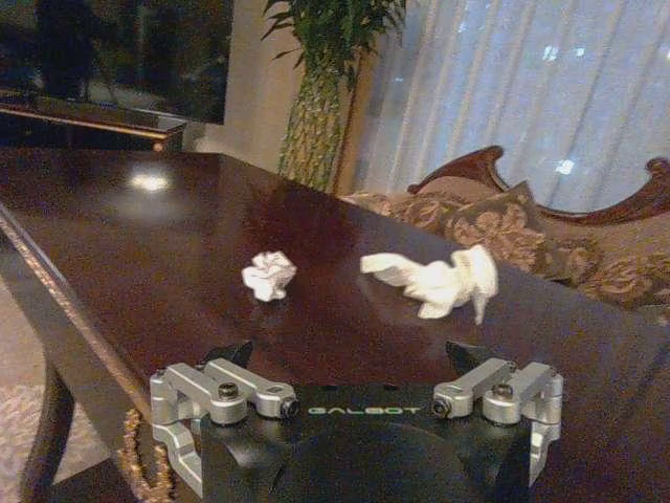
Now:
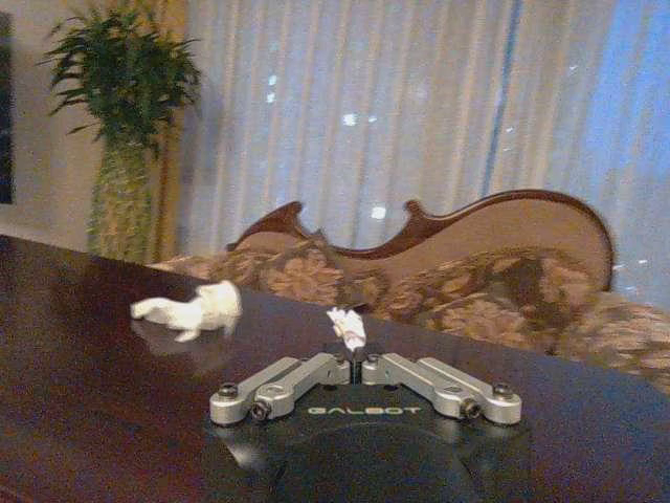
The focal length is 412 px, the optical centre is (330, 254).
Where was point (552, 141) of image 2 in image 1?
out of view
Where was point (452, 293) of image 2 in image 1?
out of view
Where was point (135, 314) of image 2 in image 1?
[364, 269]
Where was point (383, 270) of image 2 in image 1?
[598, 242]
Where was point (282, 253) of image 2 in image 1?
[474, 203]
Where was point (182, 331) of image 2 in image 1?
[423, 302]
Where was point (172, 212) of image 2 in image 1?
[355, 144]
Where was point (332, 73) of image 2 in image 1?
out of view
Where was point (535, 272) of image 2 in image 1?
out of view
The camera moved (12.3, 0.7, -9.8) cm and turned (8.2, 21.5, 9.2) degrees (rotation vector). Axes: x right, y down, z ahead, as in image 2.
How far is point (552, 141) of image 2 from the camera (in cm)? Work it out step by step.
Match in image 1: out of view, so can't triangulate
Depth by eye ≈ 219.3 cm
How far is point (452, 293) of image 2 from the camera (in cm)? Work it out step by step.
Match in image 1: out of view, so can't triangulate
Depth by eye ≈ 152.8 cm
